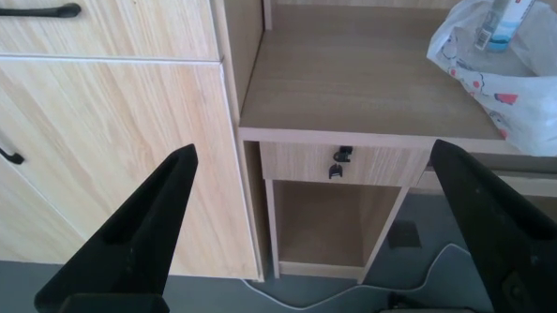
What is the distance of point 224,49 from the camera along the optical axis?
40.7cm

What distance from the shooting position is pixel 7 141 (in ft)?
1.808

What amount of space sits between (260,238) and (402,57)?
1.812 ft

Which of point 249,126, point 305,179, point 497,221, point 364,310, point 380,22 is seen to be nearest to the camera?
point 497,221

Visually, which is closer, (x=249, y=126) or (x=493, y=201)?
(x=493, y=201)

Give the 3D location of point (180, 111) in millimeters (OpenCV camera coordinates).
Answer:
(-148, -68, 469)

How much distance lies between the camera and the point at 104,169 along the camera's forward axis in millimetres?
592

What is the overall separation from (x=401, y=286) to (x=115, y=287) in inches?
44.12

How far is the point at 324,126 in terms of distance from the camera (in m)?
0.485

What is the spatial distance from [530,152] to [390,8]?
0.493m

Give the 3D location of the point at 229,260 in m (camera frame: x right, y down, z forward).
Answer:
(-0.138, 0.297, 0.860)

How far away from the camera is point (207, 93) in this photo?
442mm

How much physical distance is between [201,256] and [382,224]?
502mm

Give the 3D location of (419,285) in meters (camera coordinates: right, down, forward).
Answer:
(0.481, 0.439, 1.003)

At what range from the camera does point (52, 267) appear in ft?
3.538

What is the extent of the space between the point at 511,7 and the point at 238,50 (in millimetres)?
452

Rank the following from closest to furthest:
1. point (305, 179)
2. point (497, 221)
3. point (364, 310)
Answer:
point (497, 221), point (305, 179), point (364, 310)

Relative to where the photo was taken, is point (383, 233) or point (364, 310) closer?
point (383, 233)

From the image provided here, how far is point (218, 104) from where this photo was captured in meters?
0.456

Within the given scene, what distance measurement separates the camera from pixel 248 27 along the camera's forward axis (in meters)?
0.532

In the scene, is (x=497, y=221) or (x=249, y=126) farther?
(x=249, y=126)

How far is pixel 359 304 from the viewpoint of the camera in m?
0.977

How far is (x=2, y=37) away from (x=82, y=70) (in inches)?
3.71
